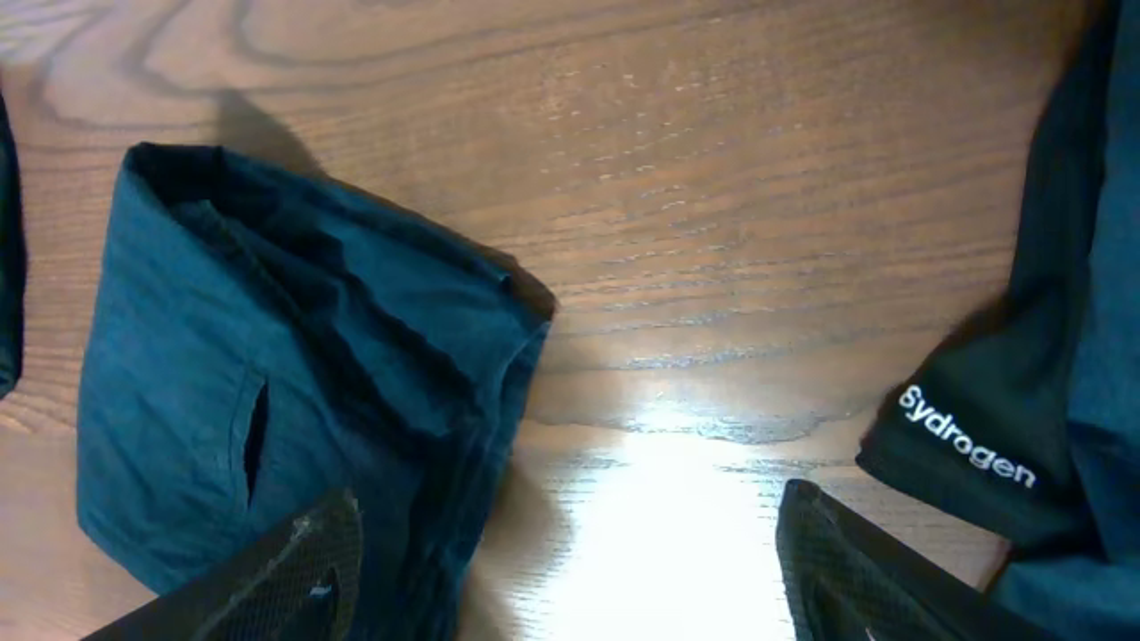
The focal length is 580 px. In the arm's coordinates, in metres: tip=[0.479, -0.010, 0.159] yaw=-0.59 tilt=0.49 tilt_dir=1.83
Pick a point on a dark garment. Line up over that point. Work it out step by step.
Dark garment: pixel (314, 348)
Where the gripper would land: (710, 357)
Error right in the picture ~ -0.192 m
Error up in the picture ~ -0.005 m
Picture right, in the arm's axes = (cos(yaw), sin(yaw)) = (cos(-0.59), sin(-0.59)) = (0.831, -0.556)
Picture up, in the arm's axes = (-sin(yaw), cos(yaw)) = (0.556, 0.831)
Move = error right * picture right + error up * picture up = -0.192 * (0.831, -0.556) + (-0.005) * (0.556, 0.831) = (-0.162, 0.103) m
Goal = tip + move = (0.479, -0.010) + (-0.162, 0.103) = (0.317, 0.093) m
Length of the move = sqrt((-0.162)**2 + 0.103**2) = 0.192 m
Lined up to begin with (within 0.02 m)? 0.192 >= 0.02, so no
